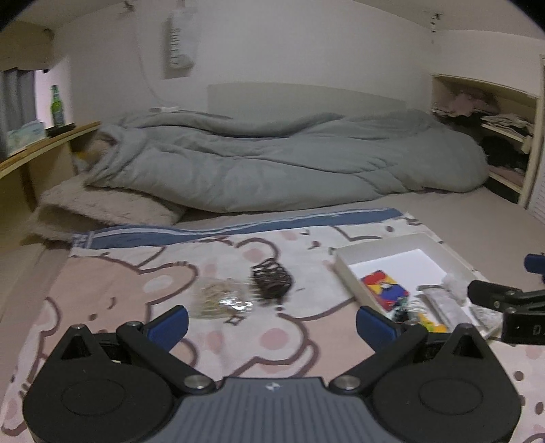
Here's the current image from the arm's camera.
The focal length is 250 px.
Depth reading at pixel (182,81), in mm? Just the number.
950
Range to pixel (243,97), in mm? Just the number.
1059
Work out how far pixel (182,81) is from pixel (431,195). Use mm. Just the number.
1232
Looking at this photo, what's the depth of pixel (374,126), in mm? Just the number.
1052
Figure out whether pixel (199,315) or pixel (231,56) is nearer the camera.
pixel (199,315)
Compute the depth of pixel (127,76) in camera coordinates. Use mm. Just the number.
851
